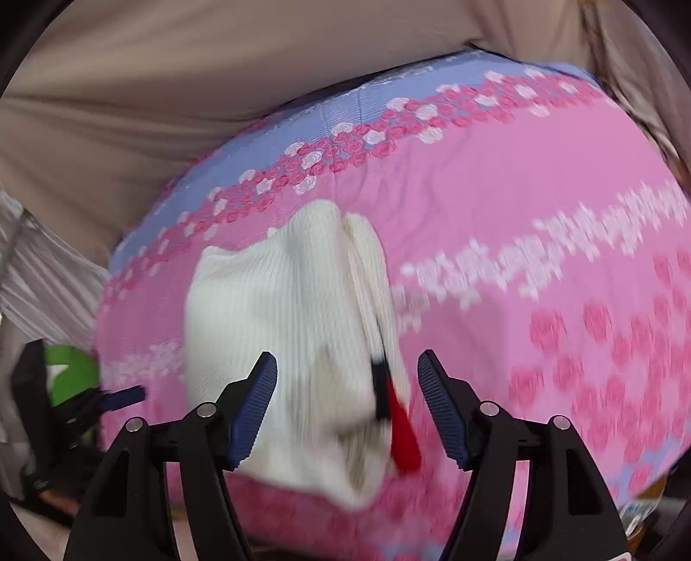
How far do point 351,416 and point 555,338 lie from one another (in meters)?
0.18

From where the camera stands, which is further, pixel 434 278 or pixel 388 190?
pixel 388 190

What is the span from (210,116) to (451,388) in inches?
28.74

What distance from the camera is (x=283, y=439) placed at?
0.18 meters

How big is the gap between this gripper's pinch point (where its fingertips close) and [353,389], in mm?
45

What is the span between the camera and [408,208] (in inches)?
11.09

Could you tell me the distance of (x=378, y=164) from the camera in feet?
1.07

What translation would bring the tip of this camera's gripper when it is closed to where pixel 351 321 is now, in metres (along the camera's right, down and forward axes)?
(0.002, -0.015, 0.053)

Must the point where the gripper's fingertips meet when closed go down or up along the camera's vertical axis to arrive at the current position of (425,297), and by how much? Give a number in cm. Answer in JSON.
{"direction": "up", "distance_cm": 3.0}

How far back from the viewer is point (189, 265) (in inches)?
16.59

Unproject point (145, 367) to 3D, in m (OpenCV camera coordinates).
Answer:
(-0.375, 0.144, 0.376)

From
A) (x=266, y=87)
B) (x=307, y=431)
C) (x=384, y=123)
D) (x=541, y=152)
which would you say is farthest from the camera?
(x=266, y=87)

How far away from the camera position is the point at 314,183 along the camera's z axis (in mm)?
364

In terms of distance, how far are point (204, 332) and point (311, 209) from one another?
0.15m

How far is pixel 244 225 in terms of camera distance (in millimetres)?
393

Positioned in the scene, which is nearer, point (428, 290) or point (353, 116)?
point (428, 290)

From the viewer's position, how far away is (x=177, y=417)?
305 millimetres

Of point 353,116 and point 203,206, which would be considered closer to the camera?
point 353,116

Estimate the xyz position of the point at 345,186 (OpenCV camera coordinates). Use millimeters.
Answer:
(-3, -138, 335)

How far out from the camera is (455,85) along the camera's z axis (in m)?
0.33

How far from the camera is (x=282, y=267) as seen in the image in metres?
0.23

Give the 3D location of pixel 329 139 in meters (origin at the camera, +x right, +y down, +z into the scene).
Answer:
(-0.030, -0.252, 0.396)

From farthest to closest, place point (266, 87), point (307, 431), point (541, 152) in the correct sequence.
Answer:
1. point (266, 87)
2. point (541, 152)
3. point (307, 431)

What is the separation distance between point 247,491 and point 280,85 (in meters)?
0.70

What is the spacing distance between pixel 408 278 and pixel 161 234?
610mm

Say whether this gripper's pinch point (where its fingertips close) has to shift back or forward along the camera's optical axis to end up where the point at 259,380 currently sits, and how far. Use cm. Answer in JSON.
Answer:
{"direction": "back", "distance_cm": 3.3}

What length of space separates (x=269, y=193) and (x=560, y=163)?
427 mm
